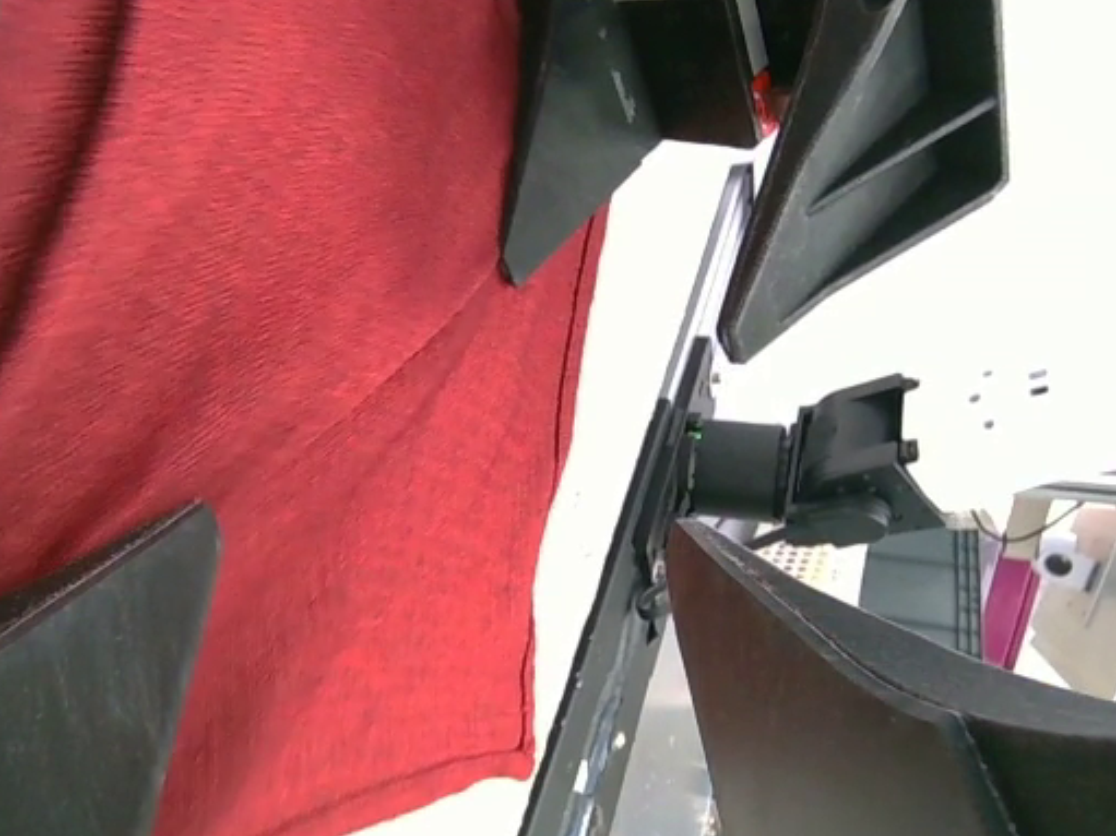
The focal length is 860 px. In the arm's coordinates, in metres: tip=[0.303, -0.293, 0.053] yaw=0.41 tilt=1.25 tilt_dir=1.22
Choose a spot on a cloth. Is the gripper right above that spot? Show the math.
Cloth: at (191, 269)
Spot straight below the gripper: (250, 518)
Error right in the image ≈ -0.016 m
Error up in the image ≈ 0.047 m
Image right, in the arm's axes = (cos(yaw), sin(yaw)) = (cos(0.41), sin(0.41)) = (0.917, 0.399)
Image up, in the arm's axes = (-sin(yaw), cos(yaw)) = (-0.399, 0.917)
Move = error right · image right + error up · image up = -0.016 · (0.917, 0.399) + 0.047 · (-0.399, 0.917) = (-0.033, 0.037) m
Goal = tip + move = (0.303, -0.293) + (-0.033, 0.037) = (0.270, -0.256) m
Distance to move = √((-0.033)² + 0.037²) = 0.050 m
Lined up (within 0.02 m)? 0.050 ≥ 0.02, so no
